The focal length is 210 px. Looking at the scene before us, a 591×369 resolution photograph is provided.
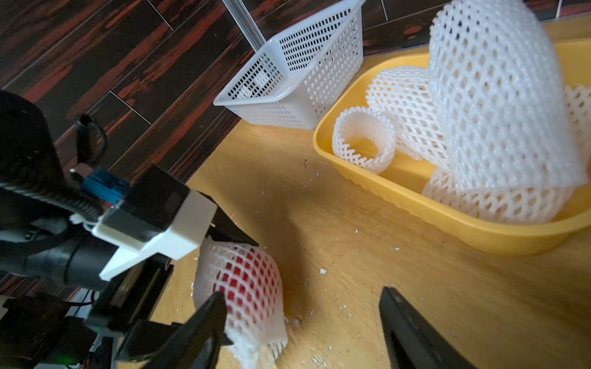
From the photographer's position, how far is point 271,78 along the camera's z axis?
622mm

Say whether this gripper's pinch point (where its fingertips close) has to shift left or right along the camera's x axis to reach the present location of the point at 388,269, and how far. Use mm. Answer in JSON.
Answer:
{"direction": "right", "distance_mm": 85}

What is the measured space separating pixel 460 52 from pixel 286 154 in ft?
1.000

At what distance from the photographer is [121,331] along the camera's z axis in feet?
0.480

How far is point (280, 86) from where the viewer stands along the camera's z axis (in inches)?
24.78

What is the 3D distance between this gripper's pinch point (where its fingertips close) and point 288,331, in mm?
155

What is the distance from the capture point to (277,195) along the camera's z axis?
0.355m

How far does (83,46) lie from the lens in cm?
49.6

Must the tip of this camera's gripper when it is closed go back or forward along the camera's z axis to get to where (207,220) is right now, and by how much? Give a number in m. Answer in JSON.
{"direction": "forward", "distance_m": 0.032}

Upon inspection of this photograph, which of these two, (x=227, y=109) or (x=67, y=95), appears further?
(x=227, y=109)

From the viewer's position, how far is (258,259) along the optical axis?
18.9 cm

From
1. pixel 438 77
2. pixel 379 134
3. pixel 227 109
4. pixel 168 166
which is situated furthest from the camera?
pixel 227 109

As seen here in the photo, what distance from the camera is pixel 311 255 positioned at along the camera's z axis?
25.2 cm

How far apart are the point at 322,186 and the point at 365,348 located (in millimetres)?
185

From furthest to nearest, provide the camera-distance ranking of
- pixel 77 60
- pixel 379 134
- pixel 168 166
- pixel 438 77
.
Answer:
1. pixel 168 166
2. pixel 77 60
3. pixel 379 134
4. pixel 438 77

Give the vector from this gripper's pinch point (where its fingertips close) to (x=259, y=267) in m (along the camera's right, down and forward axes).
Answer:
(-0.037, 0.020, 0.089)

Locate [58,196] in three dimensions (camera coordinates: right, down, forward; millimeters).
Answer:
(-153, 8, 131)

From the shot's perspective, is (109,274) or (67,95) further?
(67,95)

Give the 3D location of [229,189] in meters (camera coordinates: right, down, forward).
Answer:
(-0.156, 0.014, 0.462)

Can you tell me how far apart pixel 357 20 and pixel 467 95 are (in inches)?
12.14

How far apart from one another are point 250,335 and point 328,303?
8.2 centimetres

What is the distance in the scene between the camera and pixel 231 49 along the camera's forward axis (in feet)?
2.278

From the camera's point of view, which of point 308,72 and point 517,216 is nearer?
point 517,216

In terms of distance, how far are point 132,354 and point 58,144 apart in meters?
0.648

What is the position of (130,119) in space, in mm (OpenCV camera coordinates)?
(-477, -166, 583)

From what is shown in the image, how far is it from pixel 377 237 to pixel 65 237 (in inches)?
10.42

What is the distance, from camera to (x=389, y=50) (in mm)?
449
